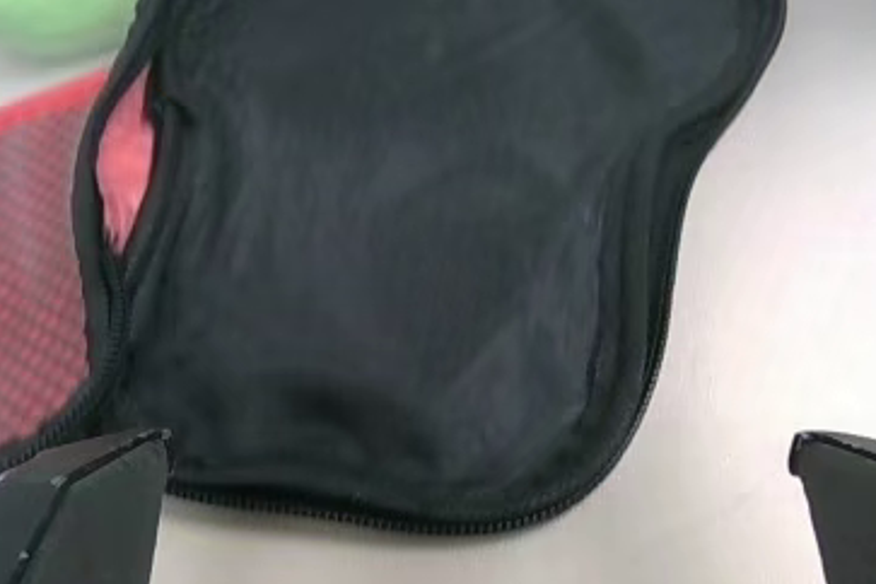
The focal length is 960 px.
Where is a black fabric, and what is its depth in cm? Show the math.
Position in the image: (459, 63)
Opposite edges: (168, 138), (684, 214)
Apparent span = √((684 − 168)² + (214 − 138)²) = 522 px
Physical span ≈ 12.8 cm
Distance = focal length × physical span / apparent span = 960 × 12.8 / 522 = 23.5 cm
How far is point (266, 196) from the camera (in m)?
0.23
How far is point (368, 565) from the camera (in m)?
0.18
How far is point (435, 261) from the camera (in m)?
0.21
